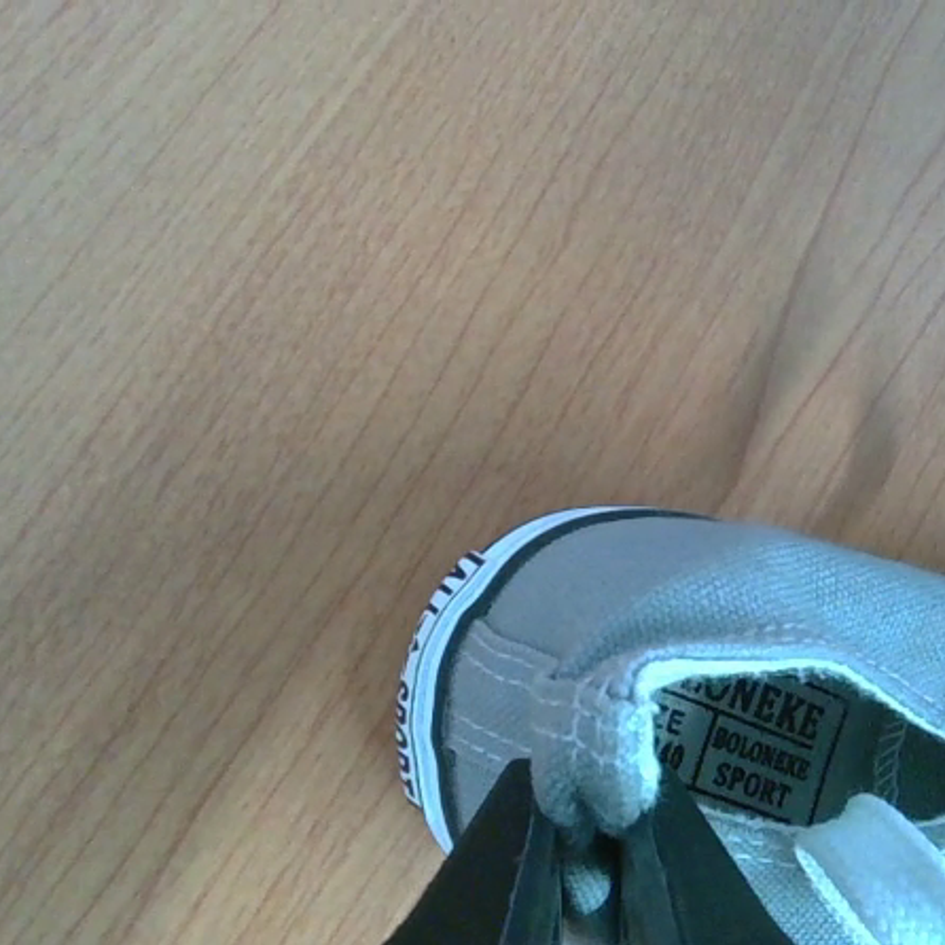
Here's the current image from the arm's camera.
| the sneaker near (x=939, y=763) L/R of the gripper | Right. |
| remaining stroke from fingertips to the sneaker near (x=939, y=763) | 3.0 centimeters. |
